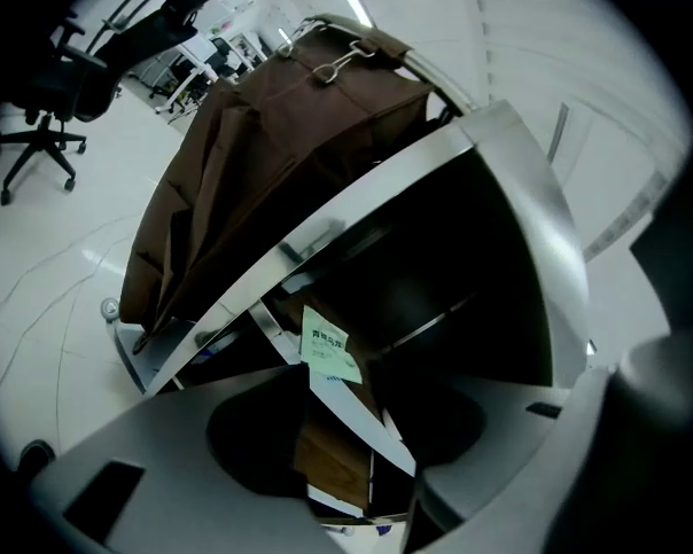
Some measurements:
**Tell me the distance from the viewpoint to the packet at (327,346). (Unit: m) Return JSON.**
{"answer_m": 0.205}

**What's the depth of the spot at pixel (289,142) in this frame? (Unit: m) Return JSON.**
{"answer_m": 0.129}

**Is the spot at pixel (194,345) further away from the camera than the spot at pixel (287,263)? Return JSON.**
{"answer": true}

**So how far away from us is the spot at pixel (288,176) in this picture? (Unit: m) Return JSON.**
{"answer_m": 0.131}

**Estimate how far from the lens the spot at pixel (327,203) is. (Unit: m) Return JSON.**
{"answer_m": 0.119}

